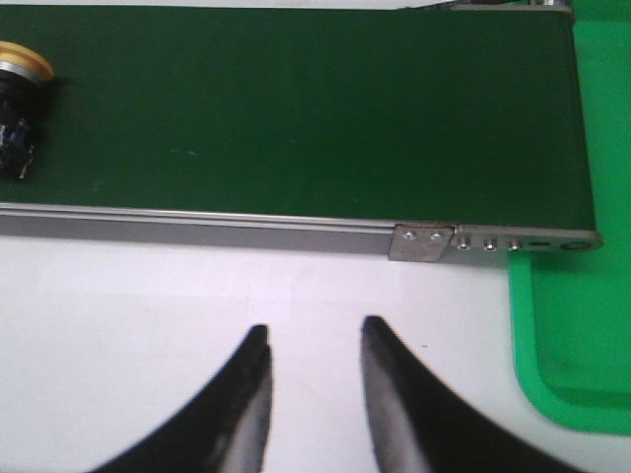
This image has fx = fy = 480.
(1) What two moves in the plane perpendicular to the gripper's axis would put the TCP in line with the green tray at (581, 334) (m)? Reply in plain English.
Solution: The sideways and vertical offset from the gripper's axis to the green tray at (581, 334) is 0.167 meters to the right and 0.101 meters down.
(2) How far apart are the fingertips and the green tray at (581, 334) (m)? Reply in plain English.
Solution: Measured at the fingertips, my distance to the green tray at (581, 334) is 0.254 meters.
